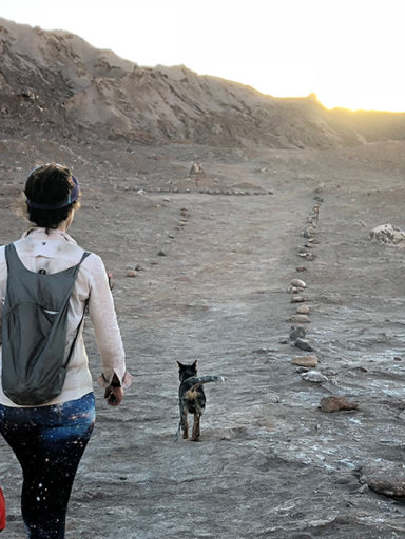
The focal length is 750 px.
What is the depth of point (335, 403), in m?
5.230
